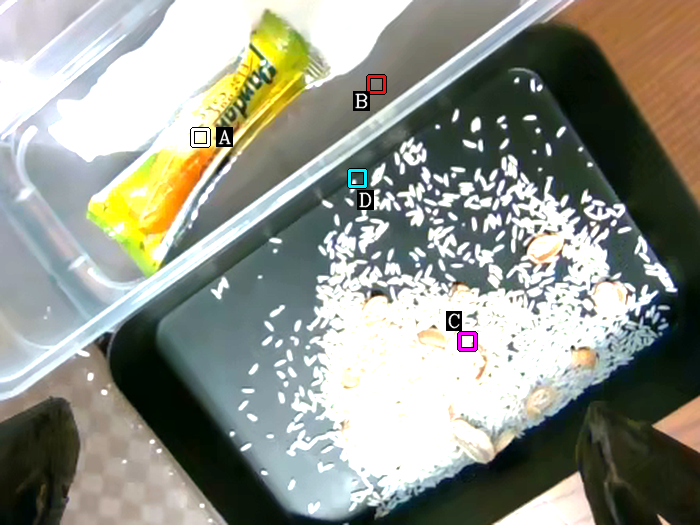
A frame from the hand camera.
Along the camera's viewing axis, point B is 0.261 m out.
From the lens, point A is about 0.236 m away.
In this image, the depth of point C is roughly 0.280 m.
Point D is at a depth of 0.268 m.
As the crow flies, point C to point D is 0.106 m.
